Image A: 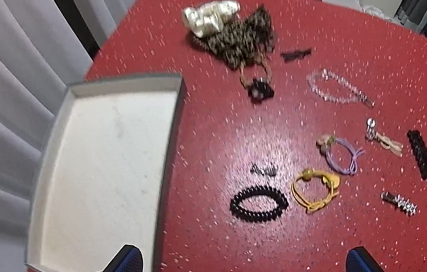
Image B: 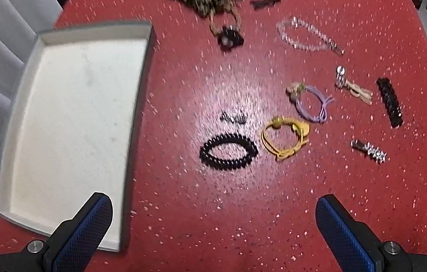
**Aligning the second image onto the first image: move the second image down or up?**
Down.

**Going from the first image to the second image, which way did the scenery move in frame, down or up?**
Up.

